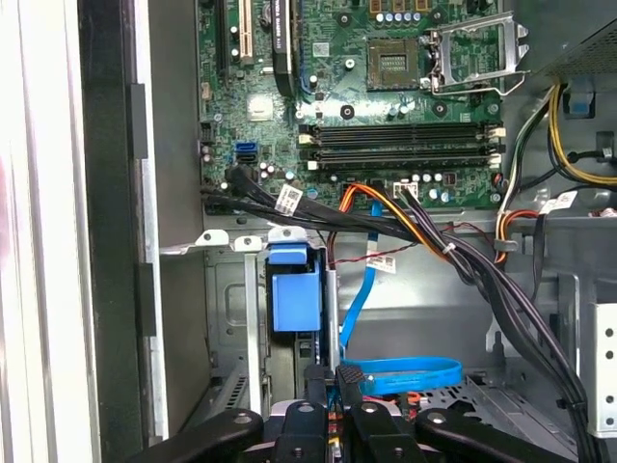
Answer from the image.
| farthest of the spot at pixel (50,351) and the spot at pixel (366,420) | the spot at pixel (50,351) |
| farthest of the spot at pixel (470,218) and the spot at pixel (93,149) | the spot at pixel (470,218) |
| farthest of the spot at pixel (611,95) and the spot at pixel (130,127) | the spot at pixel (611,95) |
